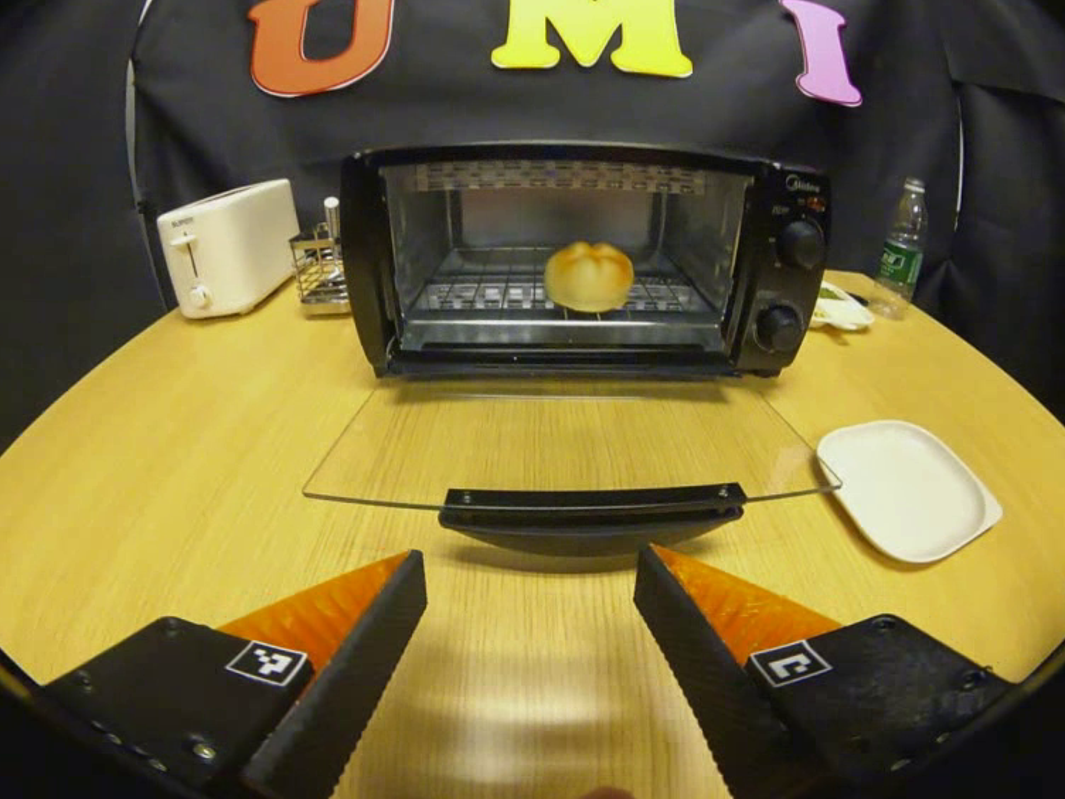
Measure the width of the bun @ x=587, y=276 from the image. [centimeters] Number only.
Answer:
6.6
